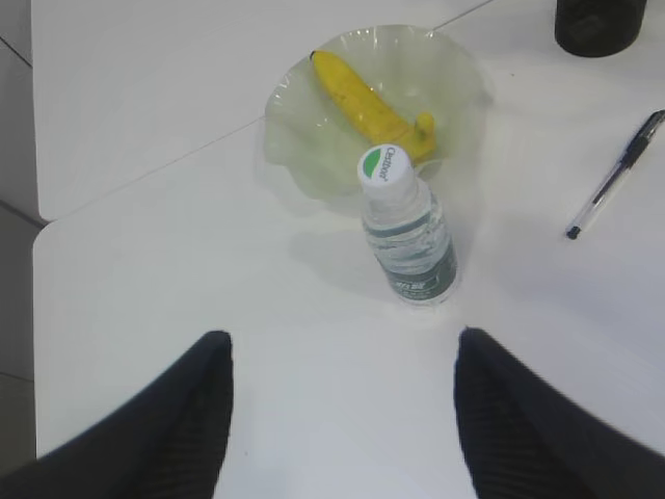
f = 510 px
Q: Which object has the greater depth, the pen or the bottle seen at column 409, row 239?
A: In this photo, of the pen and the bottle seen at column 409, row 239, the more distant one is the pen.
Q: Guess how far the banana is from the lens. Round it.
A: The camera's distance to the banana comes out to 0.51 m.
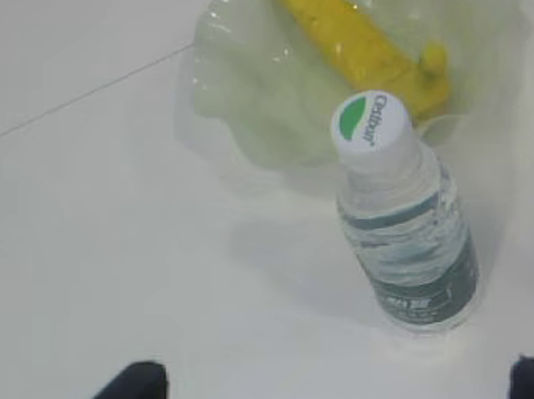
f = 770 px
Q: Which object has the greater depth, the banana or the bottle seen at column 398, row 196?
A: In this photo, of the banana and the bottle seen at column 398, row 196, the more distant one is the banana.
